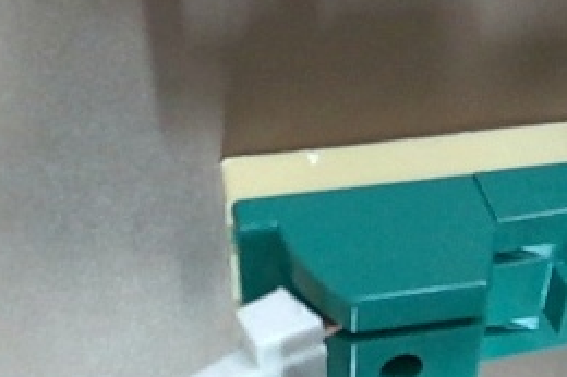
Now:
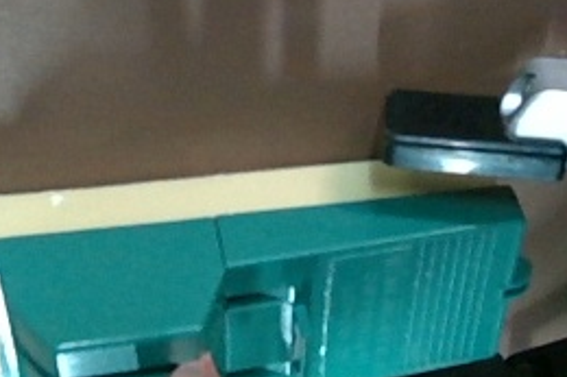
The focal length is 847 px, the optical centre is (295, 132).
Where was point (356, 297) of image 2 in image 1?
out of view
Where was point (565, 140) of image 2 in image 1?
out of view
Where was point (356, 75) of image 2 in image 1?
out of view
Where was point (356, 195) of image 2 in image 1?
out of view
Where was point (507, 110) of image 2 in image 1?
out of view
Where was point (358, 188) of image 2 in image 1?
out of view
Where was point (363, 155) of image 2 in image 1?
out of view
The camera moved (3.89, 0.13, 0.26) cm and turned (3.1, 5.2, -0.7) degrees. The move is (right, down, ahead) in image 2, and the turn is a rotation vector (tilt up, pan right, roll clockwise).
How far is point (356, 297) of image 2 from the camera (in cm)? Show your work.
In image 1: out of view, so can't triangulate
Depth by eye ~ 18.4 cm
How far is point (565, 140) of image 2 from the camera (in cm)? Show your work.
In image 1: out of view, so can't triangulate
Depth by eye ~ 17.1 cm
